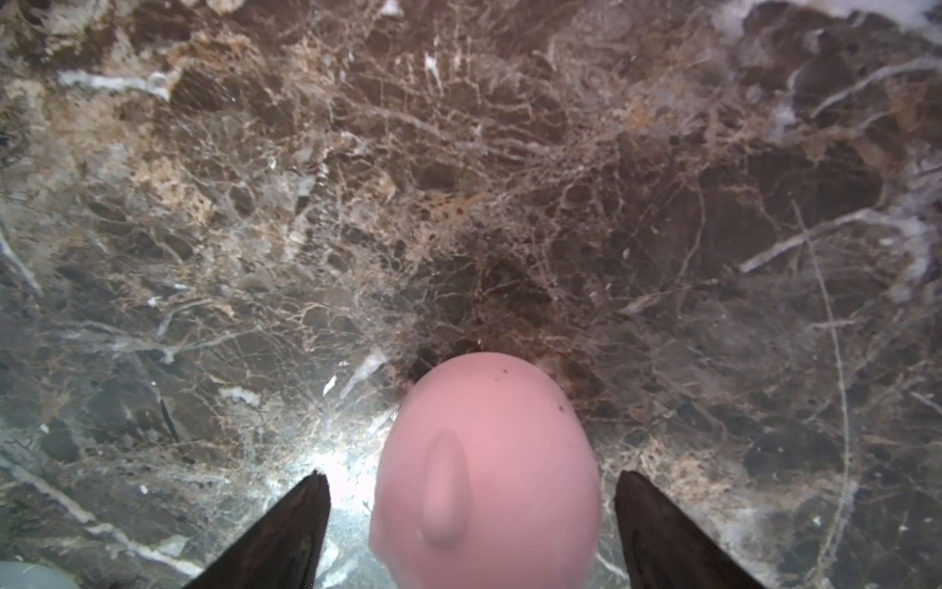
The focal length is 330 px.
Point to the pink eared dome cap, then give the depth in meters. column 484, row 474, 0.072 m
